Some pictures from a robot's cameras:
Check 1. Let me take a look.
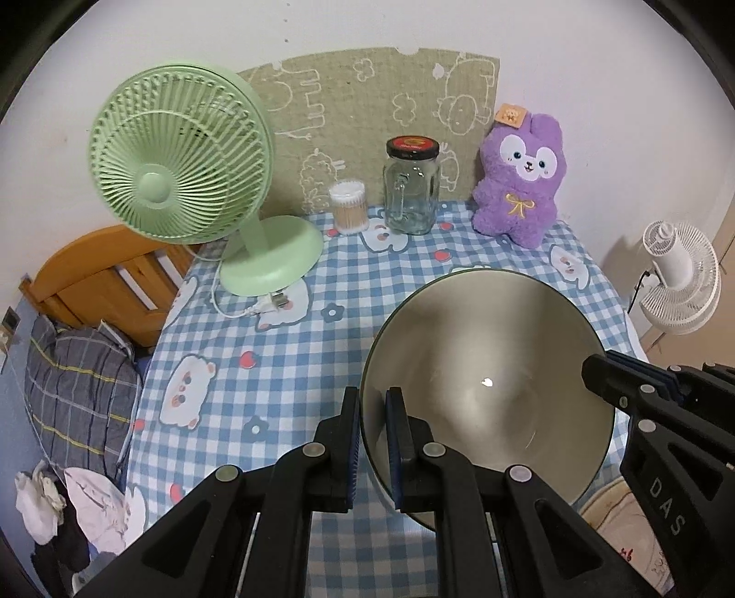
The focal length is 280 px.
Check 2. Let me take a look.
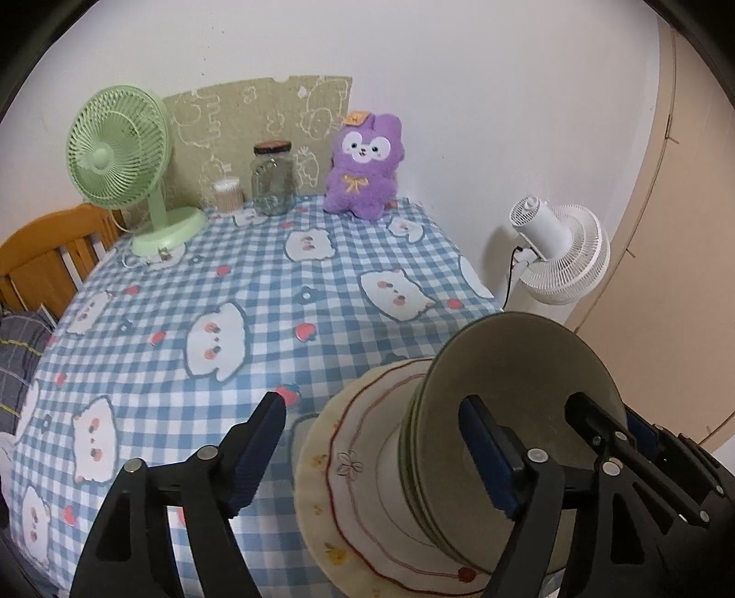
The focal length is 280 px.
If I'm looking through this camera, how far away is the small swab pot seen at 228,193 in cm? 45.0 cm
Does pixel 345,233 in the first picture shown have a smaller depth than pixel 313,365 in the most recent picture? no
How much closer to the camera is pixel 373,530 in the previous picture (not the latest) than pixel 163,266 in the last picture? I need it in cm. 16.6 cm
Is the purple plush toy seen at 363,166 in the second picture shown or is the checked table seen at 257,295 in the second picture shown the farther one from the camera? the purple plush toy
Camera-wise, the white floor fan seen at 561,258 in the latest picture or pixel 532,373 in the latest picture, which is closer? pixel 532,373 in the latest picture
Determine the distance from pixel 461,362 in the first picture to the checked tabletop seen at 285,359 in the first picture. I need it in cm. 21.3 cm
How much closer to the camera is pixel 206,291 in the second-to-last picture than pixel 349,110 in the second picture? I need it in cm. 7.4 cm
